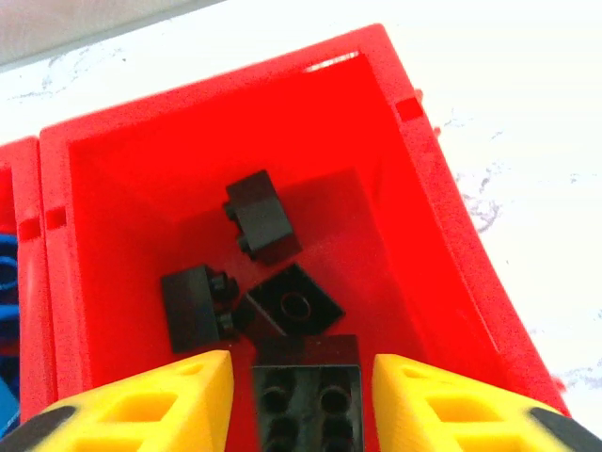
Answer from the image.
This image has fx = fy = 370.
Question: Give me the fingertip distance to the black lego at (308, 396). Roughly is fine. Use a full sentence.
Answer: The black lego at (308, 396) lies roughly 0.01 m from the fingertips.

